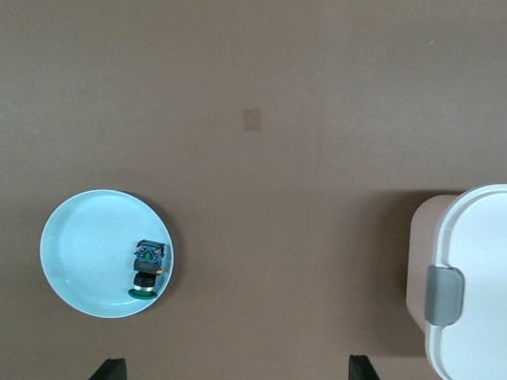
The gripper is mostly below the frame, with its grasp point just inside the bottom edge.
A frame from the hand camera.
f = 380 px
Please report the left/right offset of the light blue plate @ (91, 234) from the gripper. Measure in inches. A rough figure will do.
Left by 9 inches
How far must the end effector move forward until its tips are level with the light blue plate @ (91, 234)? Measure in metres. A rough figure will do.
0.37 metres
